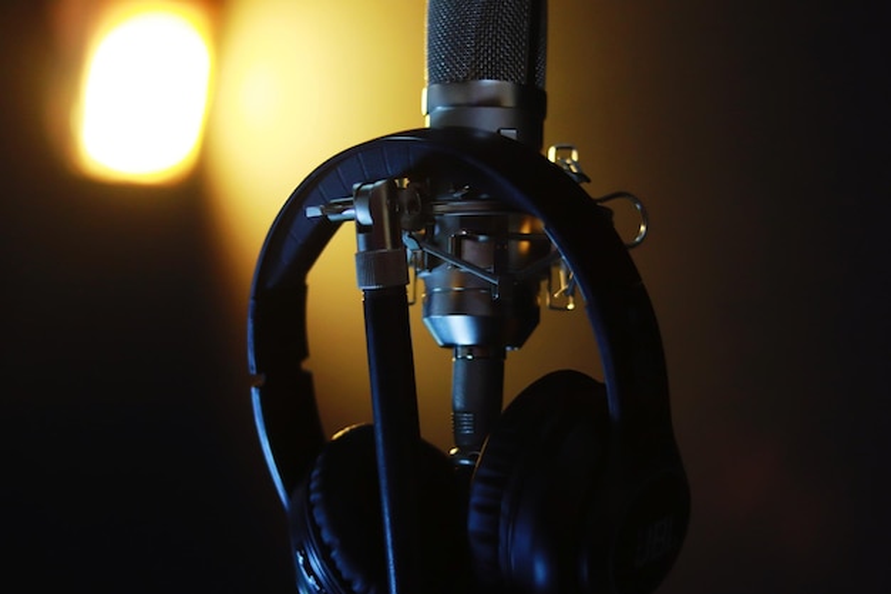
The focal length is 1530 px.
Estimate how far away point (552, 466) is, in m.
0.581
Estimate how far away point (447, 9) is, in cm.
66.5
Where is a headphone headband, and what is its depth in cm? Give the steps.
Location: (513, 188)
Edges: (256, 278), (645, 295)
Size in the image = sqrt((645 - 256)**2 + (295 - 278)**2) = 389 px
Real size ~ 15.5 cm
Distance from the camera = focal length * real size / size in the image = 1530 * 15.5 / 389 = 61.0 cm
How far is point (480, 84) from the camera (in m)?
0.659
